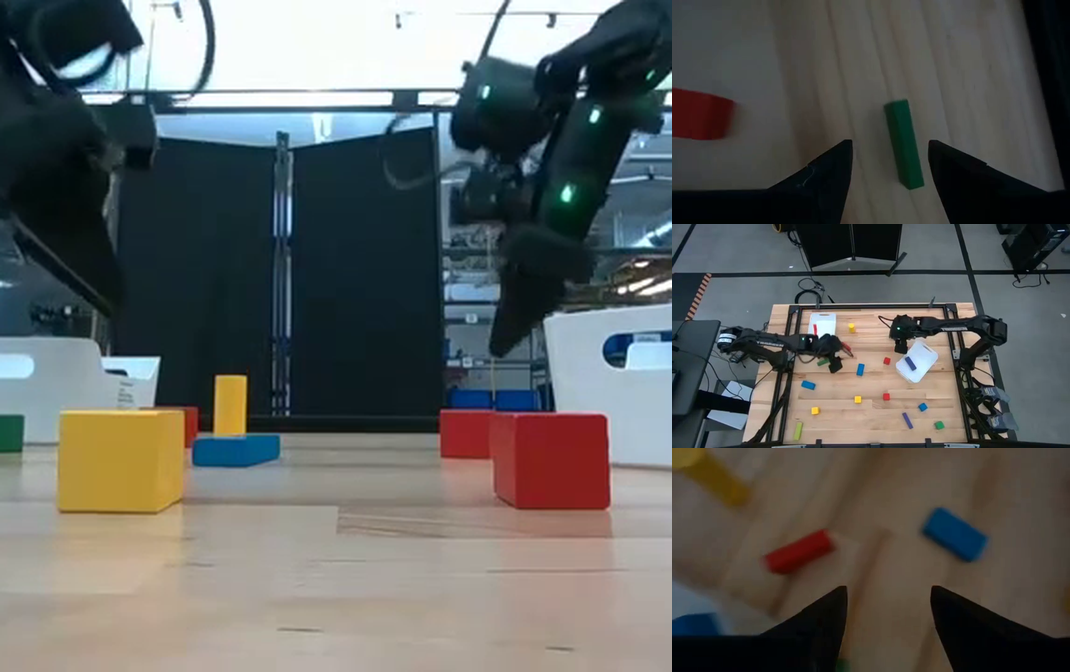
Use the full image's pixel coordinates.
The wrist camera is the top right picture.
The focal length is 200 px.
Robot, is the green bar at (903,144) under 3 cm from your finger tips? Write 1 for yes and 0 for no.

0

Give the straight-line distance between the red block at (700,121) and the tool tip. Round it.

12 cm

